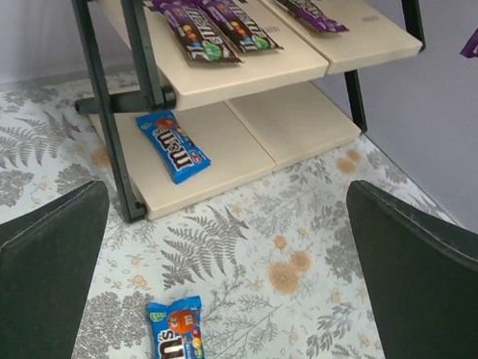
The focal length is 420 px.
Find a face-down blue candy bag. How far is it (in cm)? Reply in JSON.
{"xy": [175, 320], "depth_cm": 46.6}
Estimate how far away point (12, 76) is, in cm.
67.8
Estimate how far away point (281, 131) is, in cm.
74.3
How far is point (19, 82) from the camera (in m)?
0.68
